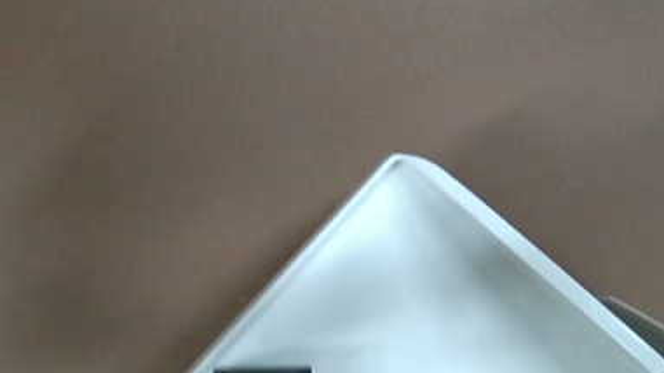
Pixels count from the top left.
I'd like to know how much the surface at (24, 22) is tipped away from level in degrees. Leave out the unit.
0
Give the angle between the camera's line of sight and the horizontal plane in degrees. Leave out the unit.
82
